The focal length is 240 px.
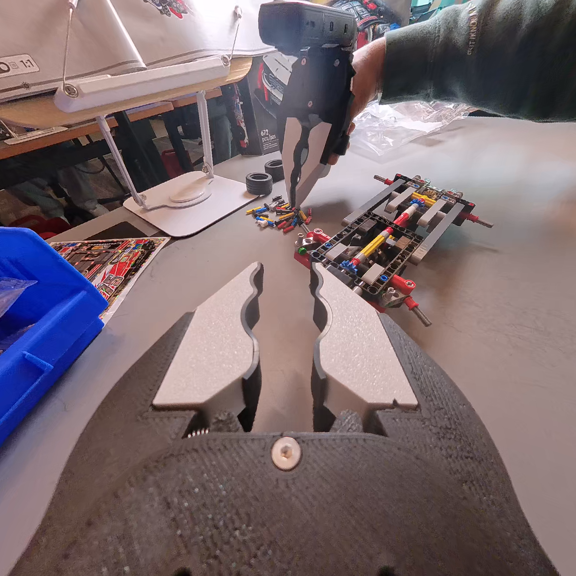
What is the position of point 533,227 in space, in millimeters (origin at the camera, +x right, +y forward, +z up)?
(269, 265, 67)

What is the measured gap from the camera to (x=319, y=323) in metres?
0.108

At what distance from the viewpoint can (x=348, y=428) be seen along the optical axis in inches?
2.27

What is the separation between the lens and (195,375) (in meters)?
0.070

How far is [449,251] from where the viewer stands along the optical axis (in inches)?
10.03

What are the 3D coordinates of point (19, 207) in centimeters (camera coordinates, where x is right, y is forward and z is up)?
(-190.8, 172.0, 57.6)

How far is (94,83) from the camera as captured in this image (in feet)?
0.795

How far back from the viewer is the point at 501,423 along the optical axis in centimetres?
14.6

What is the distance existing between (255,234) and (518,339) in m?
0.283

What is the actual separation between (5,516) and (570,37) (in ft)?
1.834

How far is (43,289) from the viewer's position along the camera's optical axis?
0.213 meters

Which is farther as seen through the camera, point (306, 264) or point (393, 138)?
point (393, 138)

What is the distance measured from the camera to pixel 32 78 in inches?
8.87

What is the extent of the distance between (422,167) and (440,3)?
14.346 feet

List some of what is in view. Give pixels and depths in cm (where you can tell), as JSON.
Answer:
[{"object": "stand", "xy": [187, 205], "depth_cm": 39.6}, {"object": "lego chassis", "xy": [389, 243], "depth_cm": 19.3}, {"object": "grey table", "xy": [467, 358], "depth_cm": 17.5}, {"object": "instruction booklet", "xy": [130, 31], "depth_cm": 26.4}, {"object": "sticker sheet", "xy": [106, 258], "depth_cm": 32.6}, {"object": "blue bin", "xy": [40, 311]}]

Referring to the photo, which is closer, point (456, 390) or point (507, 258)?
point (456, 390)

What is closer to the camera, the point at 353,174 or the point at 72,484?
the point at 72,484

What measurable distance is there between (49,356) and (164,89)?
0.313m
